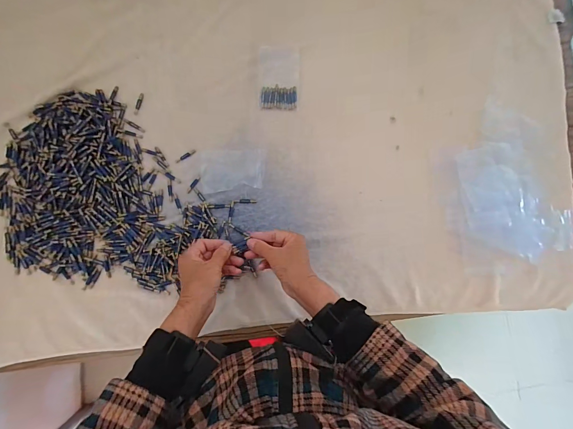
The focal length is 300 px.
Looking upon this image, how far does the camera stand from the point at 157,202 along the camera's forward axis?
0.53 metres

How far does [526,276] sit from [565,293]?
9.6 centimetres

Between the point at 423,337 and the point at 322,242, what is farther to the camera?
the point at 423,337

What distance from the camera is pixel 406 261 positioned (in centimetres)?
56.9

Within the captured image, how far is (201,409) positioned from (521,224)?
0.63 meters

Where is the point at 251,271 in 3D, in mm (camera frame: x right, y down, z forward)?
(-62, 101, 537)

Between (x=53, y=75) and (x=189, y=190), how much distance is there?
1.019 feet

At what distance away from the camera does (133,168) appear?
53.0cm

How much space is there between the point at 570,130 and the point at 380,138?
0.41 meters

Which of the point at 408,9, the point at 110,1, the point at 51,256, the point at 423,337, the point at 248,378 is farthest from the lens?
the point at 423,337

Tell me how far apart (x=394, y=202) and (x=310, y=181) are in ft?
0.54

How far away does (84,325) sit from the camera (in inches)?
19.50

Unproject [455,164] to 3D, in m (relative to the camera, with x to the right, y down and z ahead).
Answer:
(0.322, -0.095, 0.581)

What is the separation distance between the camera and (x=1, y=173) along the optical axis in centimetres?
50.6

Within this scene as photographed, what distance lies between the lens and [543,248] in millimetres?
591

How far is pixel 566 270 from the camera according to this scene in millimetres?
599

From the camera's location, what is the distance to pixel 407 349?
35.3 cm

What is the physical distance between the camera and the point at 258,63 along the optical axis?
0.57 m

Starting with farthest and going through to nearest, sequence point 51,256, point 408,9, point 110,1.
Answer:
point 408,9, point 110,1, point 51,256

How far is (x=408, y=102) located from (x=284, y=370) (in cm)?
53.3

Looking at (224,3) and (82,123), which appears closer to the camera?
(82,123)

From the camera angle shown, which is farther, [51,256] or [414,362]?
[51,256]

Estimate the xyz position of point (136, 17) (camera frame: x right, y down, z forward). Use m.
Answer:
(-0.276, -0.363, 0.560)
